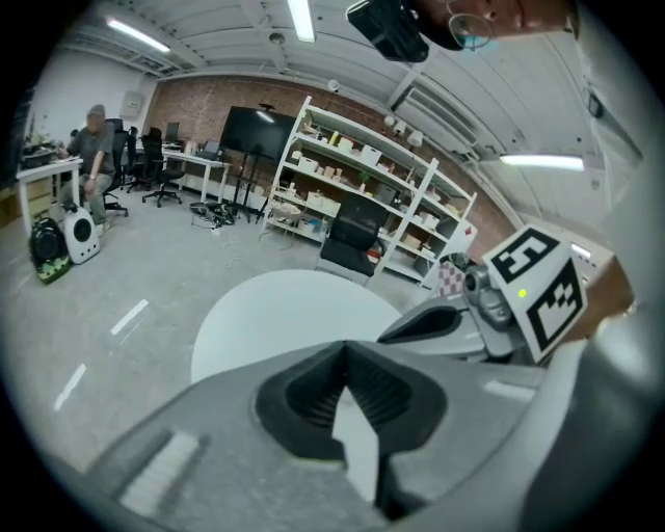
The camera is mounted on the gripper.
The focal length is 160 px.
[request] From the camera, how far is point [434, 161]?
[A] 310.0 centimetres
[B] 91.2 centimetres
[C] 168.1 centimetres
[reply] C
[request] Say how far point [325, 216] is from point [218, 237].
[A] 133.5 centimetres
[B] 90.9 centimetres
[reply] A
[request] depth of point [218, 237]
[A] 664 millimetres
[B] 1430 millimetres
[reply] B
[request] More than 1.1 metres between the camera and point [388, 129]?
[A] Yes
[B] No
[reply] A
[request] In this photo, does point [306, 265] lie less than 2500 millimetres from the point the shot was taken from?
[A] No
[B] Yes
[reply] B
